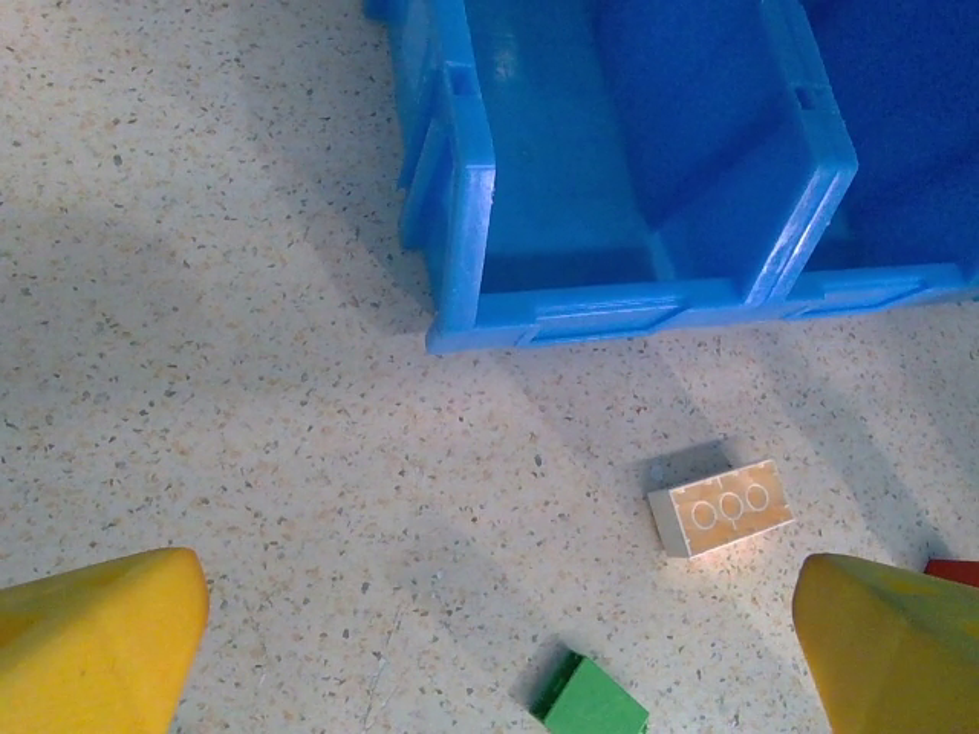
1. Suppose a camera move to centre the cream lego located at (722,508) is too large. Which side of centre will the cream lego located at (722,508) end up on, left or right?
Left
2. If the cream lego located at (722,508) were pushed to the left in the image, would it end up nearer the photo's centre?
Yes
